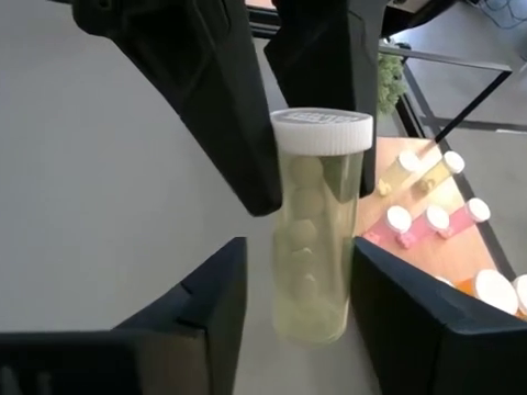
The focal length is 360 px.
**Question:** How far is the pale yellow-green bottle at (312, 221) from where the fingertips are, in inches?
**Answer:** The fingertips are 1.0 in from the pale yellow-green bottle at (312, 221).

